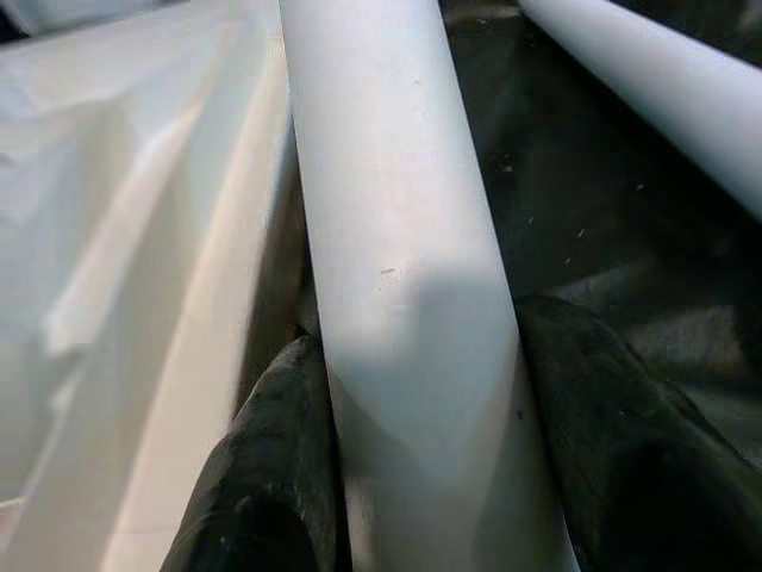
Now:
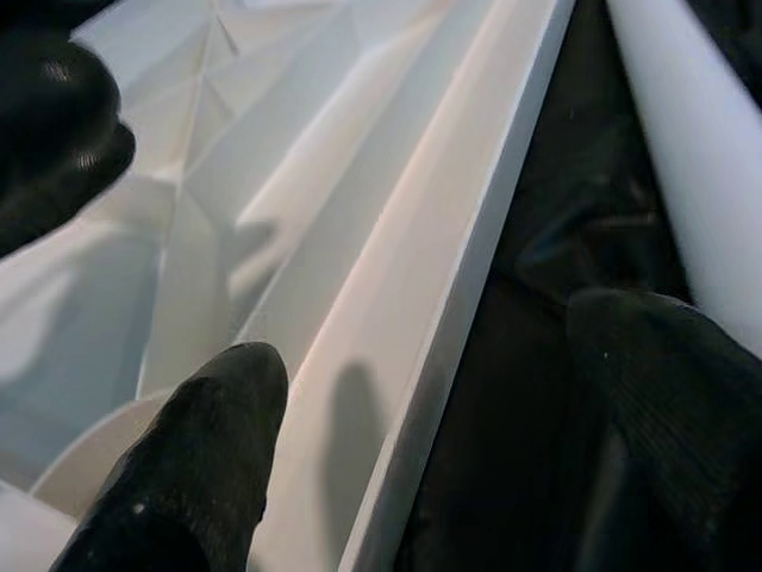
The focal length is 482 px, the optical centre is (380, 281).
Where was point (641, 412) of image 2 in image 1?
on the gripper
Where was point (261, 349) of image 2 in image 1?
on the gripper
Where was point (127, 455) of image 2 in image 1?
on the gripper
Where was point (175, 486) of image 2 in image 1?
on the gripper
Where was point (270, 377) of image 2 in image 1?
on the gripper
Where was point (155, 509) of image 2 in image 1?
on the gripper
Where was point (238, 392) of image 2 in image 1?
on the gripper
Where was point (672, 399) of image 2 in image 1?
on the gripper
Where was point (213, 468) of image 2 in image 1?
on the gripper
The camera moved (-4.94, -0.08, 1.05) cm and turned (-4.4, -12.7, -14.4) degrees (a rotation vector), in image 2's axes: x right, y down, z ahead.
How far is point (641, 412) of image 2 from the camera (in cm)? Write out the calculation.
In image 1: it moves with the camera, so can't triangulate
Depth ≈ 7.6 cm
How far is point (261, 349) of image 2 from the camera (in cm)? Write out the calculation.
In image 1: it moves with the camera, so can't triangulate
Depth ≈ 10.2 cm
